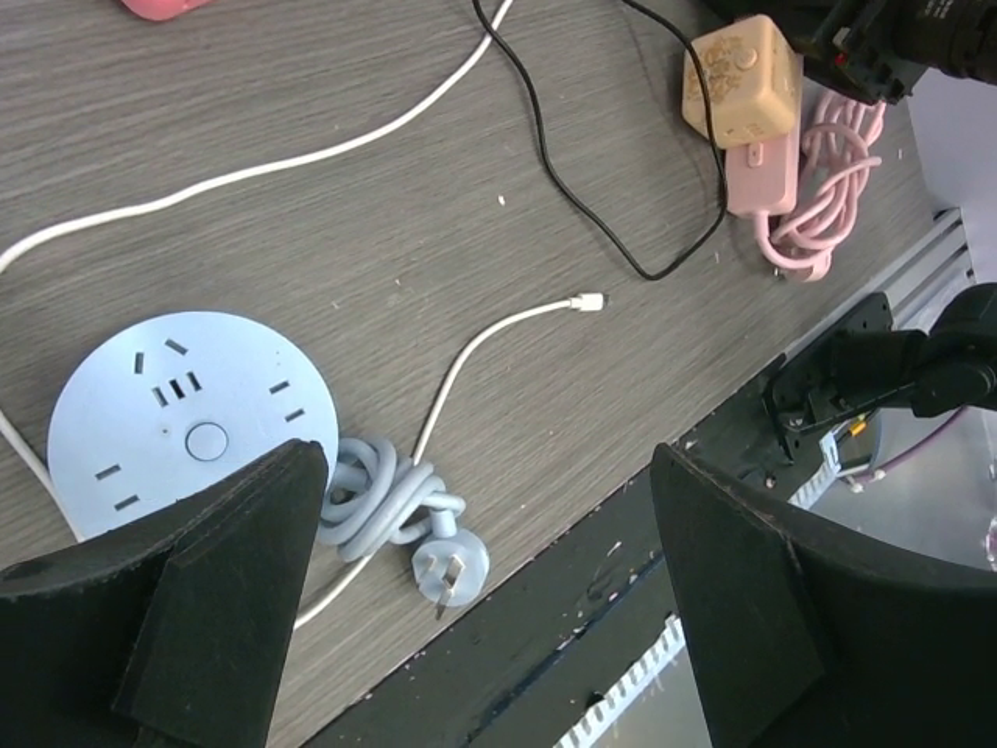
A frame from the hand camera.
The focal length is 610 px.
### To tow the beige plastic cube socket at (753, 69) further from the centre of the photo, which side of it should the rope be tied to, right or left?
right

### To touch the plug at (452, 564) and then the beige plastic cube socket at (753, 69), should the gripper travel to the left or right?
right

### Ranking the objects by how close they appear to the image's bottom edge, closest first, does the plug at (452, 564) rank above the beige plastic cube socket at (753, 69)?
yes

